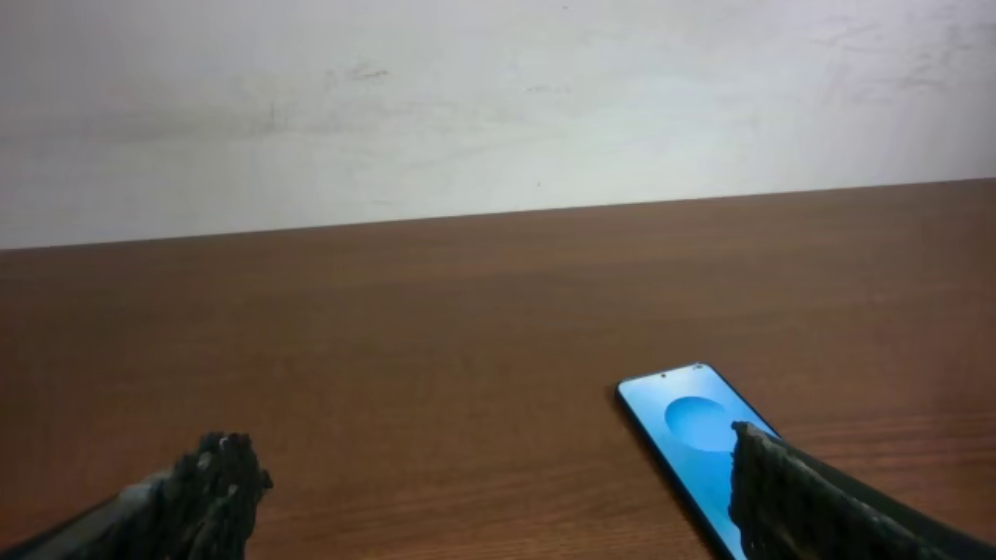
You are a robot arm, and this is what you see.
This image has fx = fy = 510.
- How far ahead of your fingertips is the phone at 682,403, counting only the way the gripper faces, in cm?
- about 19.1 cm
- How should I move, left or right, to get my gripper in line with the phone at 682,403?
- right
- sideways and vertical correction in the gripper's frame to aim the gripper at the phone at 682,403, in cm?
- 12.0 cm right / 14.6 cm down
